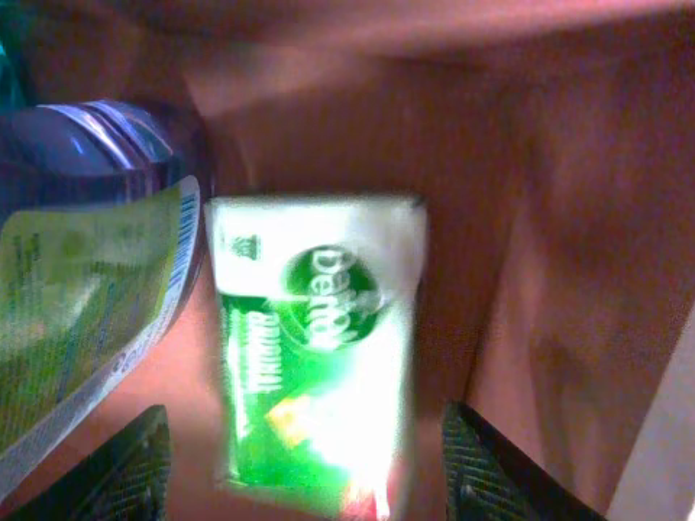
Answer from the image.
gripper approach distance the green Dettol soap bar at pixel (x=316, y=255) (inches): 1.4
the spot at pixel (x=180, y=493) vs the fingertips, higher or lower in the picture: lower
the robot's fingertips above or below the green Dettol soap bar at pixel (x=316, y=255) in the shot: below
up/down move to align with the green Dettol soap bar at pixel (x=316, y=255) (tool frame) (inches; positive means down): -0.9
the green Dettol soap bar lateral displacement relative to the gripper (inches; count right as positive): 0.2
